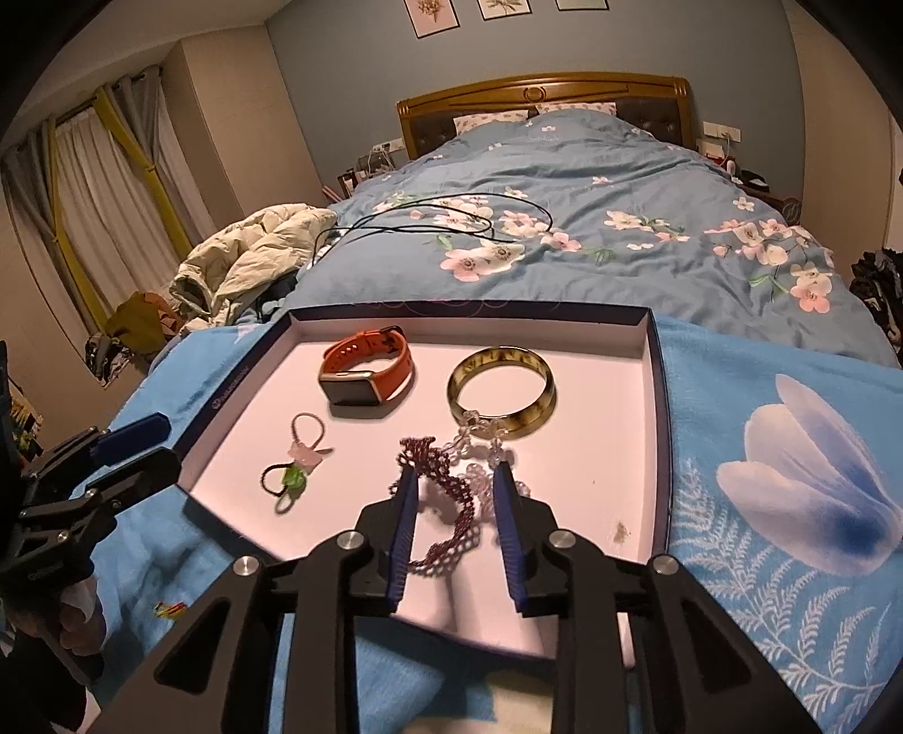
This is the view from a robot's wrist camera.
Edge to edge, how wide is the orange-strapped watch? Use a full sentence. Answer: The real width of the orange-strapped watch is roughly 62 millimetres.
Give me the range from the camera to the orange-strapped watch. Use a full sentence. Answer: The distance from the camera to the orange-strapped watch is 209 millimetres.
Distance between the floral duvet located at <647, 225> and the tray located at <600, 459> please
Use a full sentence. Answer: Going straight from the floral duvet located at <647, 225> to the tray located at <600, 459> covers 654 millimetres.
